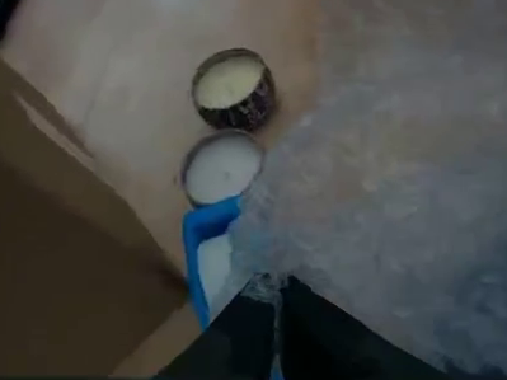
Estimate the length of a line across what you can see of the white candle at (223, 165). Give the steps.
Real size ≈ 5.6 cm
Endpoints: (183, 180), (261, 152)
Apparent size = sqrt((261 - 183)^2 + (180 - 152)^2) = 83 px
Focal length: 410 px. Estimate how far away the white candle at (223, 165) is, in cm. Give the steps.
Depth = focal length * real size / apparent size = 410 * 5.6 / 83 = 27.7 cm
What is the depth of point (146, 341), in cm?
27.5
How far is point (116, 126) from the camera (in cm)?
37.8
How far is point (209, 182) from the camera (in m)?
0.277
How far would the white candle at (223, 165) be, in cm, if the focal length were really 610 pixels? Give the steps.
Depth = focal length * real size / apparent size = 610 * 5.6 / 83 = 41.2 cm
